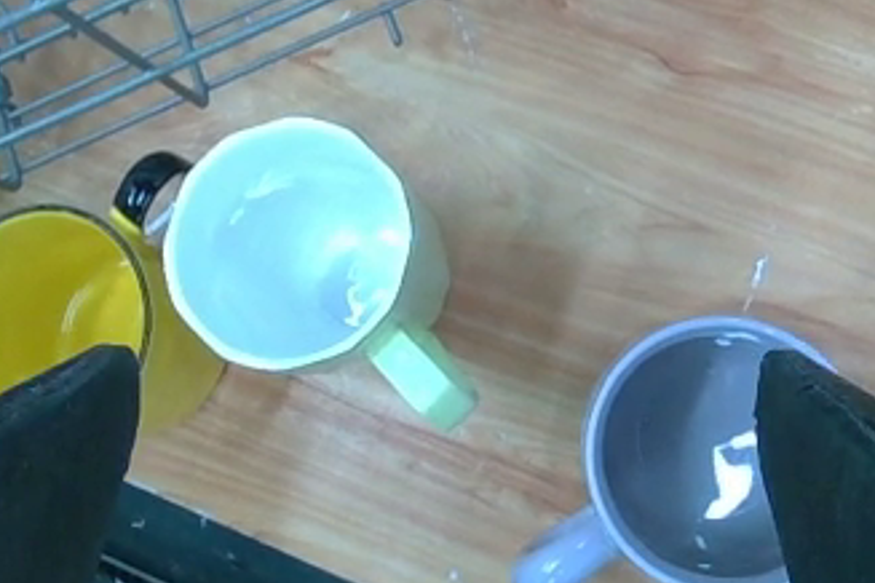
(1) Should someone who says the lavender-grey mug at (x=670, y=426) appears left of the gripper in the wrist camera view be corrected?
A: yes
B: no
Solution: A
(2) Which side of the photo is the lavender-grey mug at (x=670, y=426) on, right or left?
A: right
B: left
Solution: A
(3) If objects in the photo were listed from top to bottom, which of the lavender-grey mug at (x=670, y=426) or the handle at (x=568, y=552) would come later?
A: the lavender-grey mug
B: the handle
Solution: B
